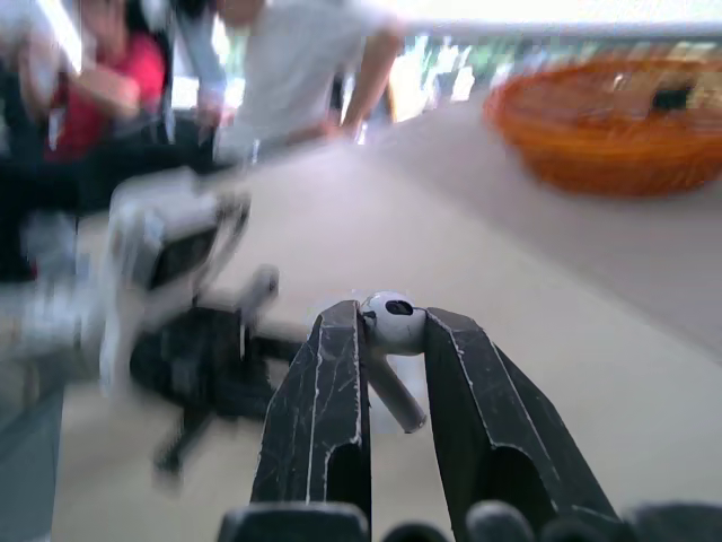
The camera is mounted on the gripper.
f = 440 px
Which one is less deep in the scene, the earbud at (392, 321) or the surface at (176, 387)?
Answer: earbud at (392, 321)
distance camera the surface at (116, 334)
(in metres)
Answer: 0.215
Pick the nearer of the surface at (470, 416) and the surface at (122, 326).
Answer: surface at (470, 416)
Check if the surface at (377, 58) is closer to camera than the surface at (482, 365).
Answer: No
I want to know how far the surface at (470, 416) is from the earbud at (392, 321). (in metres)
Answer: 0.035
